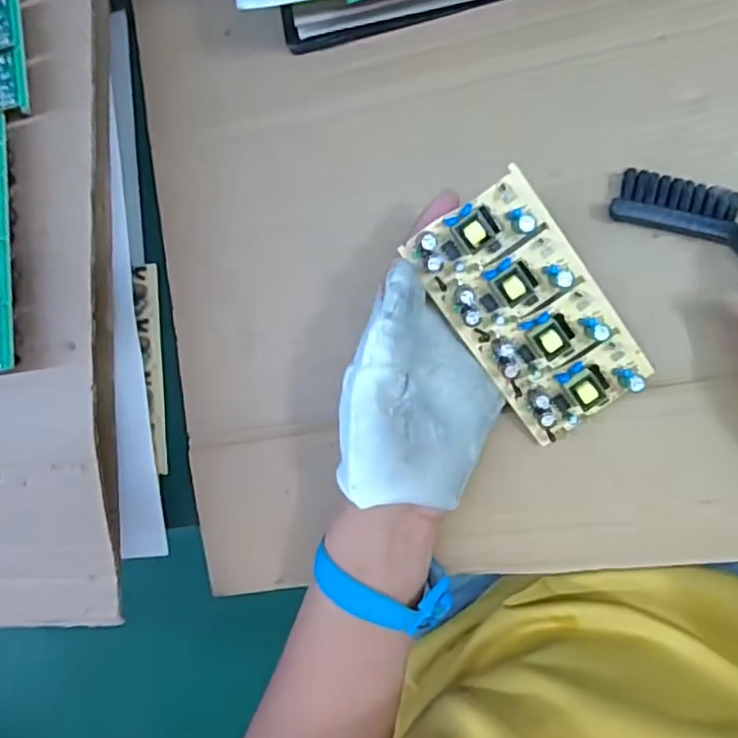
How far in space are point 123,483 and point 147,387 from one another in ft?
0.200

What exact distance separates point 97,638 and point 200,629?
0.296 m

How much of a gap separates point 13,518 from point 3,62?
0.247m

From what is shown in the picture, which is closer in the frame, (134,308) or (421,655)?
(134,308)

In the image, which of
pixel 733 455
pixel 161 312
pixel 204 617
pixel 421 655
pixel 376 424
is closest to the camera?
pixel 376 424

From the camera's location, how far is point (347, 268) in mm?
364

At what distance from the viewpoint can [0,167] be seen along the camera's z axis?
31.9cm

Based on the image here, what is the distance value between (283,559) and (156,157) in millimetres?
269

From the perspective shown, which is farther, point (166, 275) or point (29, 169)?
point (166, 275)

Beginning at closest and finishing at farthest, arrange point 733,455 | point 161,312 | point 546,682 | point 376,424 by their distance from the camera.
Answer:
point 376,424
point 733,455
point 546,682
point 161,312

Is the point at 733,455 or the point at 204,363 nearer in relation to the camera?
the point at 733,455

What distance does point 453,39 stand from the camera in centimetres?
35.8

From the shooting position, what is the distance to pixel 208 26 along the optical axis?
38.5 centimetres

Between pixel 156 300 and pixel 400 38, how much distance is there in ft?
0.749

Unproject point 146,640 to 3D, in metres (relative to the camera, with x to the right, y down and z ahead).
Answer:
(-0.651, 0.797, 1.825)

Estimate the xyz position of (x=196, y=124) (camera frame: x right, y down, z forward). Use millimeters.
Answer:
(-107, -153, 374)

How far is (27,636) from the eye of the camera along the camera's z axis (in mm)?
1699

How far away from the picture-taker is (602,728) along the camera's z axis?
11.95 inches

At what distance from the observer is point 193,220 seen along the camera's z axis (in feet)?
1.235

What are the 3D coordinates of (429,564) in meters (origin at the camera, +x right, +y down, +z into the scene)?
(0.036, 0.112, 0.351)

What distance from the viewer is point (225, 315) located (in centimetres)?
37.9

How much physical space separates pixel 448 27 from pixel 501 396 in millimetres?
227

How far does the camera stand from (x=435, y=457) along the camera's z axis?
304 mm
